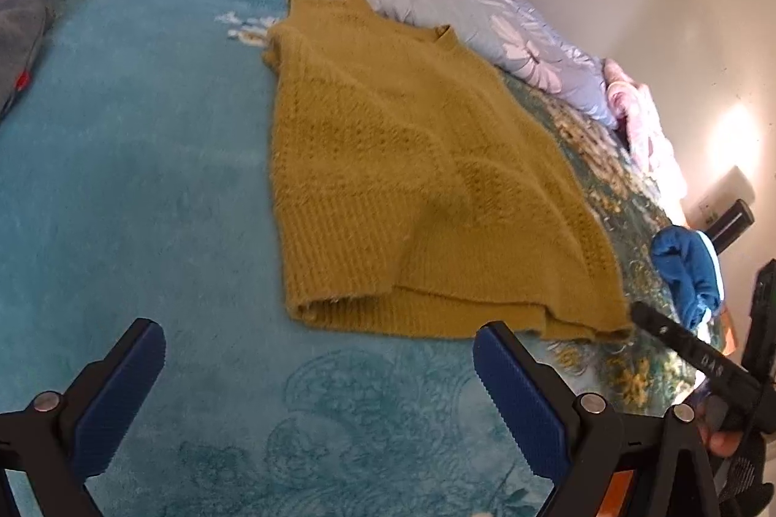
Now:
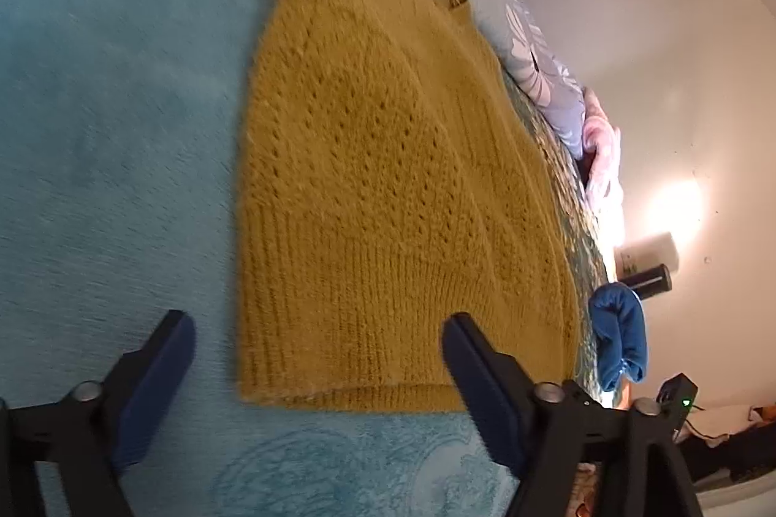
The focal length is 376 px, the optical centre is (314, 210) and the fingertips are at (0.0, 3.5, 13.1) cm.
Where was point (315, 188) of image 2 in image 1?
[315, 180]
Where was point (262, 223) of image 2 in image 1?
[285, 216]
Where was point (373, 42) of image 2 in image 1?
[341, 93]
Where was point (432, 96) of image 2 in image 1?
[417, 116]
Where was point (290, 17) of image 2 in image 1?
[282, 98]
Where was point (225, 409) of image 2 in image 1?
[287, 333]
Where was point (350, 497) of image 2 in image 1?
[395, 405]
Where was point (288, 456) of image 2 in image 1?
[337, 367]
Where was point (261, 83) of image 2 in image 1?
[274, 144]
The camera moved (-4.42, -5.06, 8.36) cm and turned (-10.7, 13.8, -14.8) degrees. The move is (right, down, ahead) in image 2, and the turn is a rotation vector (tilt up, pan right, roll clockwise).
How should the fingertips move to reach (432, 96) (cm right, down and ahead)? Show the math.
Match in image 1: (417, 116)
Lens distortion: small
With the camera's turn undone = (417, 116) rotated by (10.7, -13.8, 14.8) degrees = (358, 63)
Parallax in x = 358 - 432 = -74 px
Pixels from centre = 358 - 314 = 44 px
Depth = (focal length × move right - pixels from centre × move ahead) / parallax = (376 × (-4.42) - 44 × 8.36) / (-74) = (-1661.92 - 367.84) / (-74) = -2029.76 / (-74) = 27.4 cm
Right of the camera ≈ 9.2 cm
Down from the camera ≈ -8.9 cm
Offset = (right, down, depth) - fingertips = (9.2, -8.9, 27.4) - (0.0, 3.5, 13.1) = (9.2, -12.4, 14.3) cm
Between the fingers? no
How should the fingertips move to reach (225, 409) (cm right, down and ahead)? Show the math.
Match in image 1: (287, 333)
Lens distortion: too large to triangulate
Estimated depth ≈ 11.6 cm
Right of the camera ≈ -3.1 cm
Down from the camera ≈ 7.0 cm
Offset = (right, down, depth) - fingertips = (-3.1, 7.0, 11.6) - (0.0, 3.5, 13.1) = (-3.1, 3.5, -1.5) cm
Between the fingers? no
